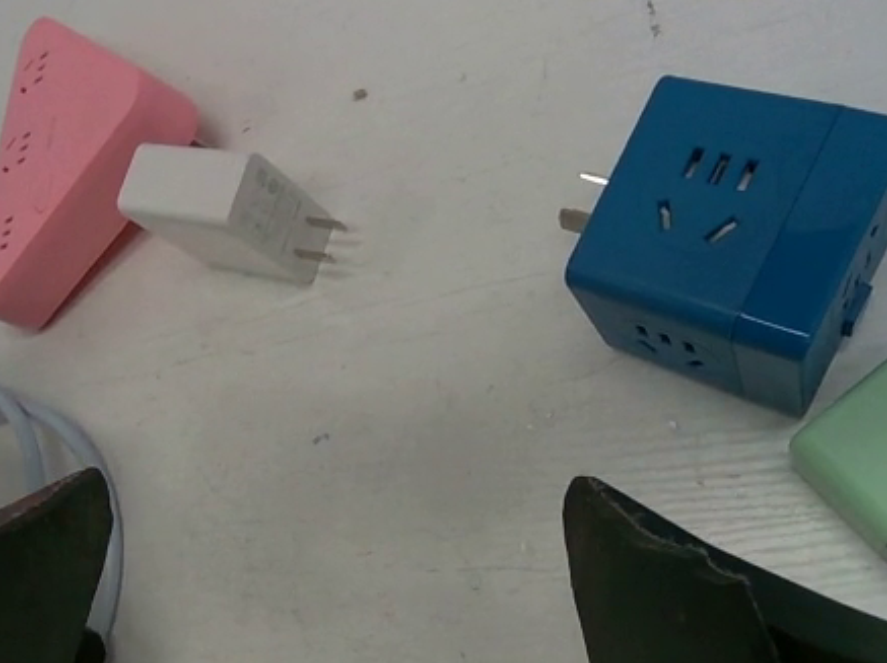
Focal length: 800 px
Going sideways from the right border of the picture to the pink triangular socket block near x=53, y=163, would the path cross the blue cube socket's horizontal position? Yes.
Suppose a person claims the pink triangular socket block near x=53, y=163 is closer to the lens than the blue cube socket. Is that person wrong or right? Wrong.
If the arm picks up the blue cube socket and sets it down on the pink triangular socket block near x=53, y=163, is its sideways motion in the image rightward? No.
Dragging both straight at the camera, does the pink triangular socket block near x=53, y=163 reach it after the blue cube socket? Yes.
